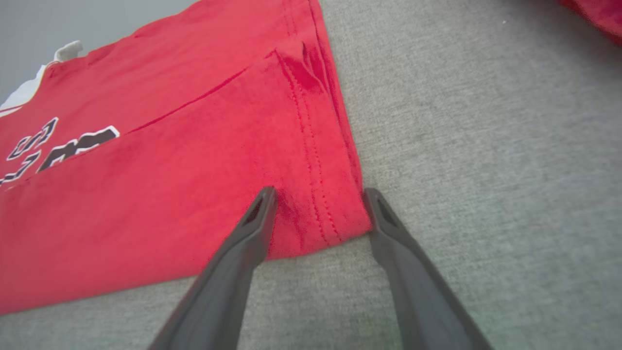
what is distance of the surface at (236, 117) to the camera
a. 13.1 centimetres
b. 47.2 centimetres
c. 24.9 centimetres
a. 13.1 centimetres
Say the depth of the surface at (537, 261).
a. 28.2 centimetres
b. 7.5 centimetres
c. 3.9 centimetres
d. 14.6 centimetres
b. 7.5 centimetres
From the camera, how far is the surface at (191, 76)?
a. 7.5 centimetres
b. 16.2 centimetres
b. 16.2 centimetres
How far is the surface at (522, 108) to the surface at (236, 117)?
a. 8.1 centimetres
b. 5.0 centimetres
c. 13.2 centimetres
c. 13.2 centimetres
